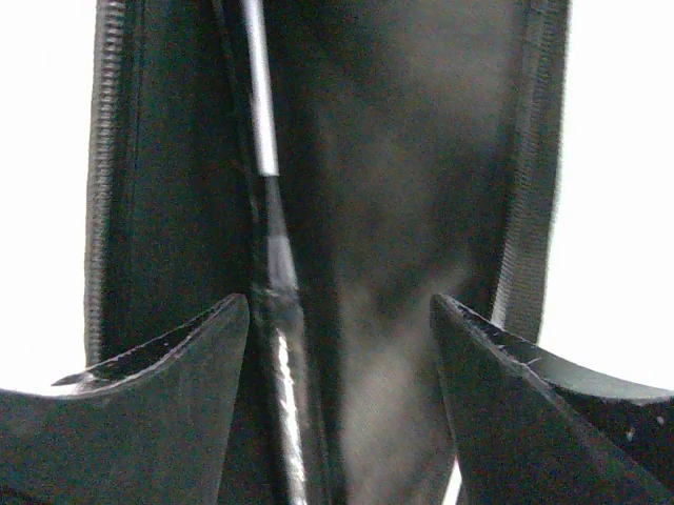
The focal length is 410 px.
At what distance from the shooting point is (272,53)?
167 millimetres

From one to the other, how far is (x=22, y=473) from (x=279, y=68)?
0.159 metres

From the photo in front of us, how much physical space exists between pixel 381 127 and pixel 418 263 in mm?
63

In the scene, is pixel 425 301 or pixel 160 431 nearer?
pixel 160 431

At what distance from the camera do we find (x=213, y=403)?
10.6 cm

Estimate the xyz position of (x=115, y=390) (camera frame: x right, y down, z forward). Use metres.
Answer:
(-0.036, 0.023, 0.065)

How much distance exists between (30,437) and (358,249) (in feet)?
0.497

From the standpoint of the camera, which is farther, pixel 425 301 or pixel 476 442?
pixel 425 301

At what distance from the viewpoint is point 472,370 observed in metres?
0.099

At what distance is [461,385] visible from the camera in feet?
0.352

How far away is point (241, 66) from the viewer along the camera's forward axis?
0.550 ft

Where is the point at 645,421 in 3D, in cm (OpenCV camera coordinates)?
(3.4, 1.9, 4.4)

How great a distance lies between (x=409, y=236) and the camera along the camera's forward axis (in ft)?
0.610

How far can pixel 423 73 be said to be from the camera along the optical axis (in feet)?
0.537

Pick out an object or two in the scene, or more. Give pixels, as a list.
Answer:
- thin racket shaft [258, 104]

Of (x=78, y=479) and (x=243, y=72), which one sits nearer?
(x=78, y=479)

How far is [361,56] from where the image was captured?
0.542ft

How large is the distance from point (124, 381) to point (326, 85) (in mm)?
140
